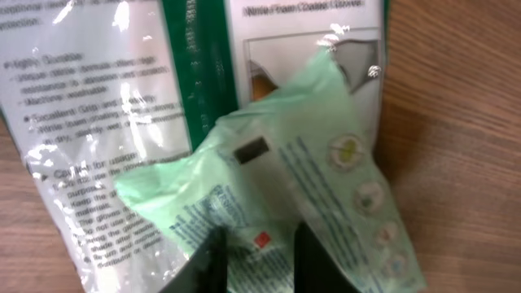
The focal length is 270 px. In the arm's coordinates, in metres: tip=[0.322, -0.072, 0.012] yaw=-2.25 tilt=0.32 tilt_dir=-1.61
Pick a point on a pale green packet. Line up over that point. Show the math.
Pale green packet: pixel (281, 169)
Where the gripper would land: (257, 237)
Error right in the picture ≈ 0.009 m
Error up in the picture ≈ 0.025 m
Picture right, in the arm's axes = (cos(yaw), sin(yaw)) = (cos(-2.25), sin(-2.25)) = (-0.628, -0.778)
Picture up, in the arm's axes = (-sin(yaw), cos(yaw)) = (0.778, -0.628)
Move = error right × picture right + error up × picture up = 0.009 × (-0.628, -0.778) + 0.025 × (0.778, -0.628) = (0.014, -0.023) m
New position = tip + move = (0.322, -0.072) + (0.014, -0.023) = (0.336, -0.095) m
Distance to move = √(0.014² + (-0.023)²) = 0.027 m
Lined up to begin with (within 0.02 m)? 0.027 ≥ 0.02, so no
